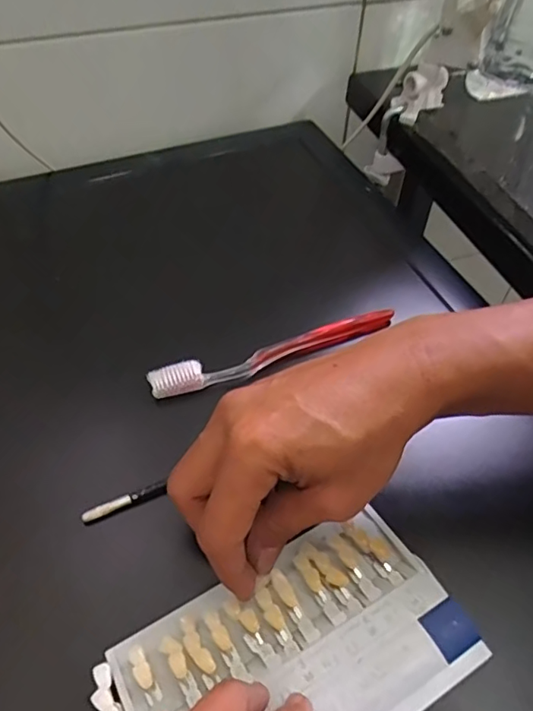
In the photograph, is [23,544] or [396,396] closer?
[396,396]

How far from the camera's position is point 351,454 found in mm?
251

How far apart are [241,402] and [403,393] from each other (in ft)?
0.26

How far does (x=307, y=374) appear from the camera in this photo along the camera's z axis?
0.27m

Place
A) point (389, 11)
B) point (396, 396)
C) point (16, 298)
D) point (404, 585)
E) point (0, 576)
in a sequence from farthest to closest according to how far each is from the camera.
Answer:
1. point (389, 11)
2. point (16, 298)
3. point (0, 576)
4. point (404, 585)
5. point (396, 396)

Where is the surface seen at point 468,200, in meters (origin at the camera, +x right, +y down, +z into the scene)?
(0.168, -0.128, 0.453)

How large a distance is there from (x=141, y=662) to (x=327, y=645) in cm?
9.2

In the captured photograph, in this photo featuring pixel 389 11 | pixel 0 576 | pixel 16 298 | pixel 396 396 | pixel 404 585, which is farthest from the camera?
pixel 389 11

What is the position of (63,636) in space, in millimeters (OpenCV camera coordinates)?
(-168, 232, 451)

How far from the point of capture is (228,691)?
0.23 metres

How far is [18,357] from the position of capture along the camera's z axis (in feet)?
1.66

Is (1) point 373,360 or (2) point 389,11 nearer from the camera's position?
(1) point 373,360

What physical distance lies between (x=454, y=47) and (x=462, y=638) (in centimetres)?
44.8

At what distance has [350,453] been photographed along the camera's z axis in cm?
25.0

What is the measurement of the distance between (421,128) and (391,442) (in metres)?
0.35

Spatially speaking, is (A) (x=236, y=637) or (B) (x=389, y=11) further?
(B) (x=389, y=11)

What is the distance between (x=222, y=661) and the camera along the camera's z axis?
0.27 metres

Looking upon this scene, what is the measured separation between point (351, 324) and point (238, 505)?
0.20 m

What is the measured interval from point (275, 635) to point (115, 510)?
0.12 metres

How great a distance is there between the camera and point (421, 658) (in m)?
0.27

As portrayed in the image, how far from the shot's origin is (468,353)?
10.18 inches

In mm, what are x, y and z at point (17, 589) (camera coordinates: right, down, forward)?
(-209, 196, 457)

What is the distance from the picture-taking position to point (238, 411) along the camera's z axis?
0.866ft
